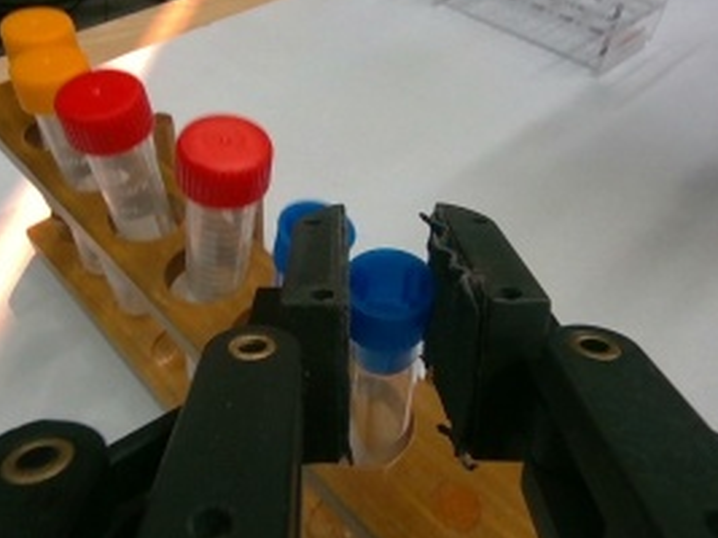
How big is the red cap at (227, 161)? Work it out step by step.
Real size ≈ 2.0 cm
Edges: (176, 161), (270, 161)
Apparent size = 270 - 176 = 94 px
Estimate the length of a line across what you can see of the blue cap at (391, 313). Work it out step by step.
Real size ≈ 2.1 cm
Edges: (391, 251), (391, 372)
Apparent size = 372 - 251 = 121 px
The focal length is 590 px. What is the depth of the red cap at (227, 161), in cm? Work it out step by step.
Distance = focal length × real size / apparent size = 590 × 2.0 / 94 = 12.6 cm
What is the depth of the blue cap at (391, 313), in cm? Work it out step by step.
Distance = focal length × real size / apparent size = 590 × 2.1 / 121 = 10.2 cm
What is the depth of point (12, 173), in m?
0.321
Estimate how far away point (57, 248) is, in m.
0.259
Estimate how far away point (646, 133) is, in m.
0.363
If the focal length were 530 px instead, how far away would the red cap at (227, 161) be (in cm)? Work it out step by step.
Distance = focal length × real size / apparent size = 530 × 2.0 / 94 = 11.3 cm
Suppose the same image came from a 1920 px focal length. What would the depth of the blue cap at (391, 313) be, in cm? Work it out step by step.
Distance = focal length × real size / apparent size = 1920 × 2.1 / 121 = 33.3 cm
